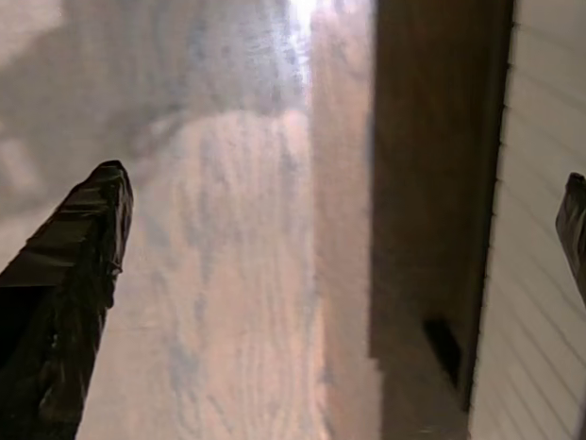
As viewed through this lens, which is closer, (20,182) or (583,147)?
(583,147)

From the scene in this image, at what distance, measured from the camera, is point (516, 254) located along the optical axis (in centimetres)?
32.1

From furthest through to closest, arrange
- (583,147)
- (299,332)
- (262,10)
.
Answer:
(299,332)
(262,10)
(583,147)

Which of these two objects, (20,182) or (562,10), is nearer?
(562,10)

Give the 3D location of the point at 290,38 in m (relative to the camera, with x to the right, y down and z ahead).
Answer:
(-0.002, -0.122, 0.412)

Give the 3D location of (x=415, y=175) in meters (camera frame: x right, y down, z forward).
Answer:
(0.093, -0.034, 0.465)

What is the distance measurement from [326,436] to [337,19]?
38.0 centimetres

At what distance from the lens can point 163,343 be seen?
512mm

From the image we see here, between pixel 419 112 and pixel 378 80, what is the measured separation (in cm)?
3.9

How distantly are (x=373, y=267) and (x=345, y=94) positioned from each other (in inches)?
5.75

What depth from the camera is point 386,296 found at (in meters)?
0.513

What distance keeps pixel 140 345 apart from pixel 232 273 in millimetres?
104

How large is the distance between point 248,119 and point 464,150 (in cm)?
16.4

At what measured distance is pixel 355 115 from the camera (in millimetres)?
440

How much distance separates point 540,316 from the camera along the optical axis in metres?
0.292

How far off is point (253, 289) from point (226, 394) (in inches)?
4.45

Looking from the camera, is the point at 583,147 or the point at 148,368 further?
the point at 148,368

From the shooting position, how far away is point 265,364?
0.533 meters

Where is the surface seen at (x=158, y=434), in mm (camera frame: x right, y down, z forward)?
(-124, 197, 558)

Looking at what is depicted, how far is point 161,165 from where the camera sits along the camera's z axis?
0.443m

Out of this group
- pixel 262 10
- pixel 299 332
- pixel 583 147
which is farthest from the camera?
pixel 299 332

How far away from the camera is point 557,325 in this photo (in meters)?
0.275

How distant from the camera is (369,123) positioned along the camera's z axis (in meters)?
0.444
